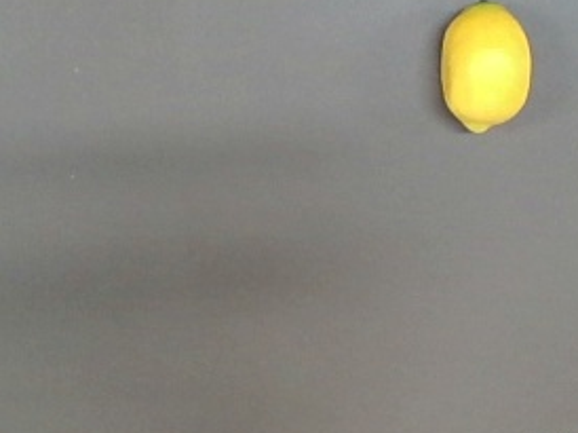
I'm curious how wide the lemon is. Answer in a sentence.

The real width of the lemon is roughly 6.0 cm.

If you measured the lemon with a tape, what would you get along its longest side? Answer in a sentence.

The estimate for the length of the lemon is 8.8 cm.

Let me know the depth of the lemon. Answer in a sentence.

The distance from the camera to the lemon is 54.6 cm.

